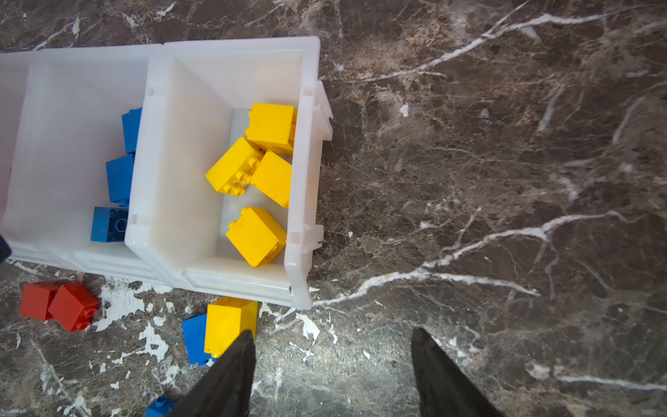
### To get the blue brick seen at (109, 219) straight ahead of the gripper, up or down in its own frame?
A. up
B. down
B

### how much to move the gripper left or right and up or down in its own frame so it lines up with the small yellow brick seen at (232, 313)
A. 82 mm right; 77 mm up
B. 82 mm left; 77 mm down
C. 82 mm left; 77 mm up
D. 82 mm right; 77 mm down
B

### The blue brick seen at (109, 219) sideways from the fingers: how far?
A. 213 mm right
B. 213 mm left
B

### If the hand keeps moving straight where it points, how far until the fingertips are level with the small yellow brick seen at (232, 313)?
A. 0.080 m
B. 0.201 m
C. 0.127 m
A

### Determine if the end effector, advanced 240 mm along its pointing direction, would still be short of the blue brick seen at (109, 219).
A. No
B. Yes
A

